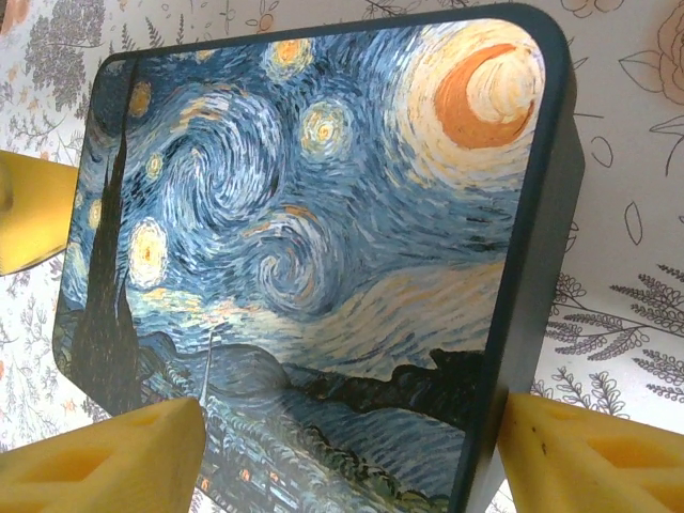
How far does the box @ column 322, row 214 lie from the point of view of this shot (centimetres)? The depth is 9.7 centimetres.
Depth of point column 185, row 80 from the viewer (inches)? 5.1 inches from the camera.
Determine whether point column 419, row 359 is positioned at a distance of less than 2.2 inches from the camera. No
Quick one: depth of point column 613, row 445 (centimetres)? Somewhere near 7.3 centimetres.
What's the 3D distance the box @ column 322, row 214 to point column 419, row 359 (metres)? Just about 0.039 metres.
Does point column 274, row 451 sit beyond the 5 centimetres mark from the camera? Yes
